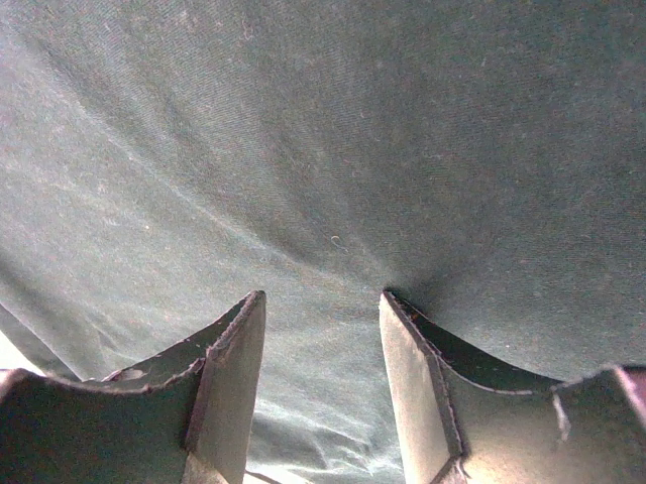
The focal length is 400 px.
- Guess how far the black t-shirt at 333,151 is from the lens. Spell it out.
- Eleven centimetres.
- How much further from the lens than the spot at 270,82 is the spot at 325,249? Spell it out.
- Four centimetres.
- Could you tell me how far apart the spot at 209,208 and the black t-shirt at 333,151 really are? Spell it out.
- Seven centimetres.
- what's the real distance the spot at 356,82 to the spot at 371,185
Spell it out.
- Three centimetres.
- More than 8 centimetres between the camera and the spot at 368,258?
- Yes.
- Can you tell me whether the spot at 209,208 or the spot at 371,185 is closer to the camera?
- The spot at 371,185.
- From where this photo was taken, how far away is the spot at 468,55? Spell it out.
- Eight centimetres.
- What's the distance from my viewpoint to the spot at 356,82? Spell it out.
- Ten centimetres.
